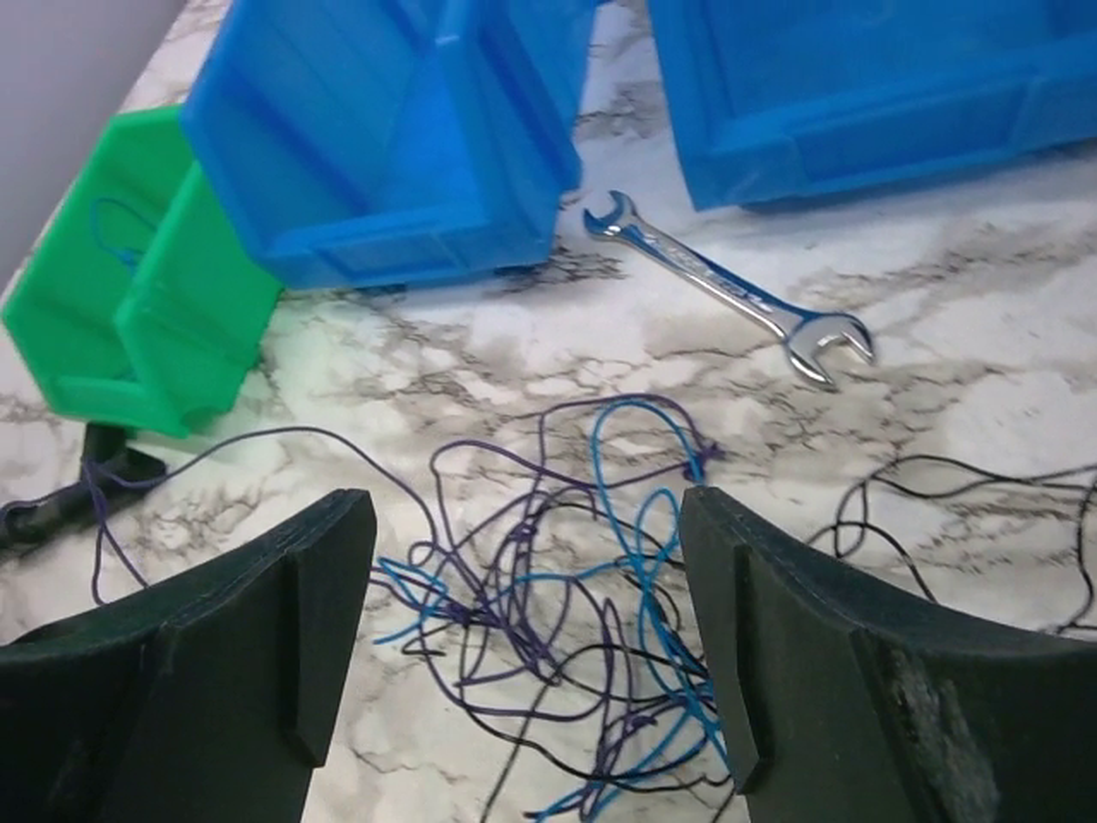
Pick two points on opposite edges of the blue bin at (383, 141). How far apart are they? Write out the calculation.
True size ≈ 17.4 cm
Opposite edges: (192, 144), (573, 144)
Size in pixels = 573 − 192 = 381 px
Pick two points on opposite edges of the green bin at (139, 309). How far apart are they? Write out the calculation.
True size ≈ 13.6 cm
Opposite edges: (53, 223), (259, 340)
Size in pixels = √((259 − 53)² + (340 − 223)²) = 237 px
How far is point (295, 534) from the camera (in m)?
0.112
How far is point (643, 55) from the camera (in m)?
0.357
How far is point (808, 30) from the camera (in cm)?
31.4
